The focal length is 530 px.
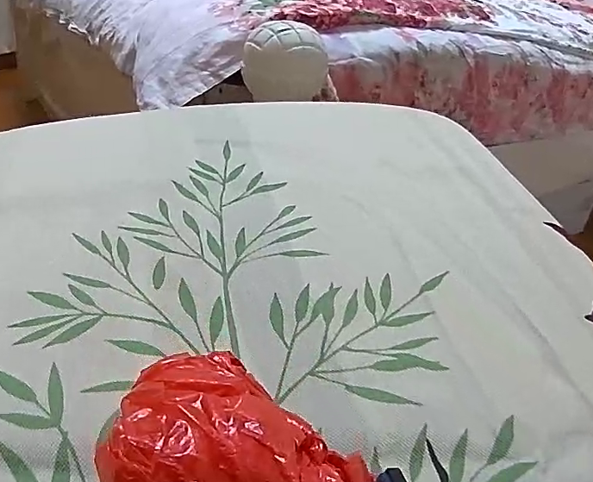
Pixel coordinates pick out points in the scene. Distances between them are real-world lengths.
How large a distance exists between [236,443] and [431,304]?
0.455 ft

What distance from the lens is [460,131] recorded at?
37.4 centimetres

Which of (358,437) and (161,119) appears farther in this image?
(161,119)

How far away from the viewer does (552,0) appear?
1548 mm

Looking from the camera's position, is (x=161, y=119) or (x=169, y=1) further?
(x=169, y=1)

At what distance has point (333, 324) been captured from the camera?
19.5cm

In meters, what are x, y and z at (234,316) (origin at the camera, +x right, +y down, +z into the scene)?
(-0.023, 0.027, 0.193)

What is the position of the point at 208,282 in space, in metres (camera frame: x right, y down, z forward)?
(-0.035, 0.016, 0.207)

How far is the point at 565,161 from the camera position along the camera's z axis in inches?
44.79

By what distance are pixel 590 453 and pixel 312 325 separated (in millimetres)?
115

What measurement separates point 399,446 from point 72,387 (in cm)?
10.7

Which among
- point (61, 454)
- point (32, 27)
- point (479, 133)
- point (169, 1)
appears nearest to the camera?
point (61, 454)

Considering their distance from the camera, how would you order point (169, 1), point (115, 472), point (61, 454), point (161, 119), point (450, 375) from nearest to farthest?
point (115, 472) → point (61, 454) → point (450, 375) → point (161, 119) → point (169, 1)

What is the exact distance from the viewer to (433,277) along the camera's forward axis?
0.740 feet

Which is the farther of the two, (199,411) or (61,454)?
(61,454)

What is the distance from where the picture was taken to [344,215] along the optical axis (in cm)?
25.6

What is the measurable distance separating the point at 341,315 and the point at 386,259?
44mm

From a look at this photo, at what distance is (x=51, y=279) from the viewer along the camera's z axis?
0.200m

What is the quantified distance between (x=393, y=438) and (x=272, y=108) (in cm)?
25.4

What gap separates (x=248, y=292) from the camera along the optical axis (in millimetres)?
204

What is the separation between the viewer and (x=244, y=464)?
8.6cm

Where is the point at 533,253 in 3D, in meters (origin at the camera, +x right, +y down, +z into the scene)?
(0.122, 0.002, 0.256)

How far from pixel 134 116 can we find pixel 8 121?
1887mm
